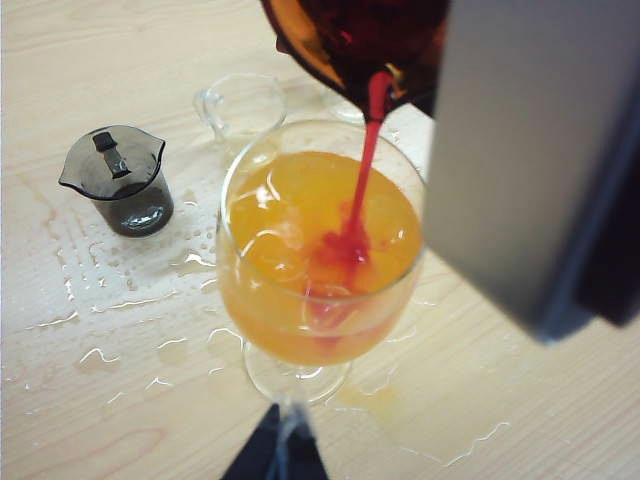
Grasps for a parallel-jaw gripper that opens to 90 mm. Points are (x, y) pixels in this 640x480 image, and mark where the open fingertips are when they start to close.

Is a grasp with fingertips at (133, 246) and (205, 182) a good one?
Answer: No

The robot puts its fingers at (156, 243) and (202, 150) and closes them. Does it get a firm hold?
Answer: No

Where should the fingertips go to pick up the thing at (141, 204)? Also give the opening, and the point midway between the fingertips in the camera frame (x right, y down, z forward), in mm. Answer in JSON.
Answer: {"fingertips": [[59, 212], [186, 160]], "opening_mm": 90, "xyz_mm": [-142, -39, 319]}

